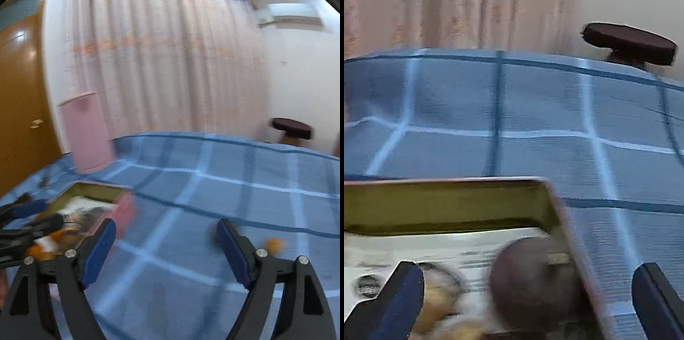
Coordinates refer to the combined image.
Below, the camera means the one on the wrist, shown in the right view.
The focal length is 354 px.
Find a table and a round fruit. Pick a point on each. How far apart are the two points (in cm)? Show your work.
Table: at (637, 146), depth ≈ 37.3 cm
Round fruit: at (531, 288), depth ≈ 15.9 cm
Difference across the image ≈ 14.7 cm
Depth difference = 37.3 − 15.9 = 21.4 cm
Total distance = √(difference across the image² + depth difference²) = √(14.7² + 21.4²) = 26.0 cm
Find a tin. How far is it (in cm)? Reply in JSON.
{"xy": [557, 204], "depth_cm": 21.2}
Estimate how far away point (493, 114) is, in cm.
38.3
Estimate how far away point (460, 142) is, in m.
0.350
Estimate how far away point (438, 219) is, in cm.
23.4
